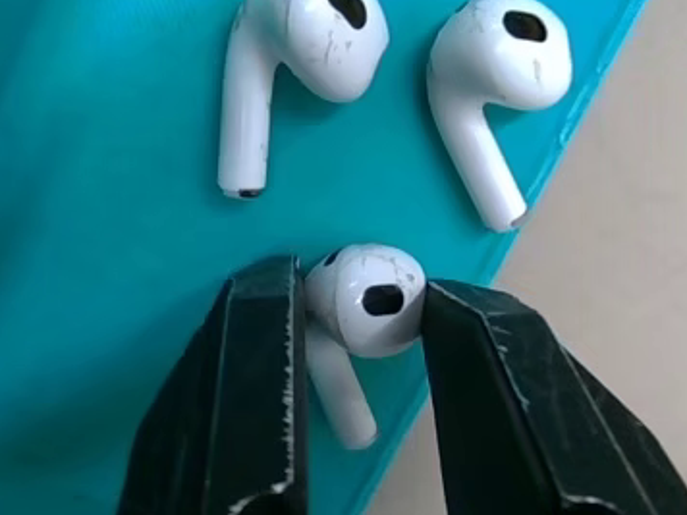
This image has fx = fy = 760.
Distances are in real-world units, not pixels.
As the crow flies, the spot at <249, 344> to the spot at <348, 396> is 33 millimeters.
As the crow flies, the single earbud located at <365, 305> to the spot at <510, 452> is 30 millimeters.
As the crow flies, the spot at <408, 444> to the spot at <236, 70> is 60 millimeters.
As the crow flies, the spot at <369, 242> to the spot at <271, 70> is 25 millimeters.
